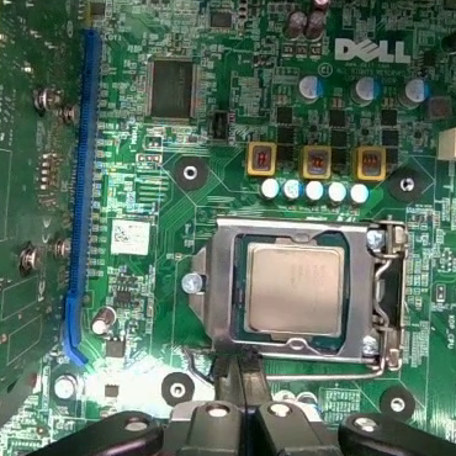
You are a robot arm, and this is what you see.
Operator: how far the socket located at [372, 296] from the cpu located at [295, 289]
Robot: 1.1 inches.
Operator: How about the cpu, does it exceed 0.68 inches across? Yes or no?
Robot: Yes.
